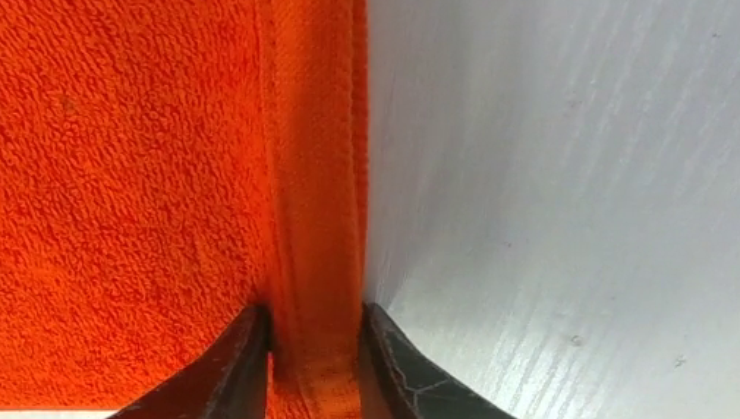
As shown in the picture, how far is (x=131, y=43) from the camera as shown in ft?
0.364

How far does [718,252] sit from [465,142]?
6.0 cm

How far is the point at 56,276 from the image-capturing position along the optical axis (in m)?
0.139

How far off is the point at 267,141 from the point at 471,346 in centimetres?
7.4

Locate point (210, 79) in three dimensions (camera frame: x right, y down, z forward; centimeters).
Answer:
(-2.9, -2.4, 11.5)

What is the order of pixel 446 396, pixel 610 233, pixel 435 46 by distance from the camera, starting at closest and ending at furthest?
pixel 446 396 → pixel 435 46 → pixel 610 233

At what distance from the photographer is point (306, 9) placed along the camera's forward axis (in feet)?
0.346

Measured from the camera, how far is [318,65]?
0.362 feet

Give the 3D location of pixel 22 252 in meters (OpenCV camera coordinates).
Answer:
(-0.078, 0.010, 0.135)

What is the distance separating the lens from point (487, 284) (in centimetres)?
14.5

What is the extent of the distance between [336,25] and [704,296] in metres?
0.101

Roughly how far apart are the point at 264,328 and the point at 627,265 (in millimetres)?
80

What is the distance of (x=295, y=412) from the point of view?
0.156 metres

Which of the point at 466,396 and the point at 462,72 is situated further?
the point at 462,72

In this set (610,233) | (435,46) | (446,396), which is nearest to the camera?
(446,396)

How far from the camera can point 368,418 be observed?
12.7 cm

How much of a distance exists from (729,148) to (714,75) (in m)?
0.016

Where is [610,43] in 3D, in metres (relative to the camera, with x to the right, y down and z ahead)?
(0.041, -0.028, 0.114)

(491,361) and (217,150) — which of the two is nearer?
(217,150)

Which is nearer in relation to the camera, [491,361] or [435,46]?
[435,46]

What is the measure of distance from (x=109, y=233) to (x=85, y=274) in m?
0.014

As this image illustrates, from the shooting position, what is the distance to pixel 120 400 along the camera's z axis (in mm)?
161

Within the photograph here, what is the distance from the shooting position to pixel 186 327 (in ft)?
0.481
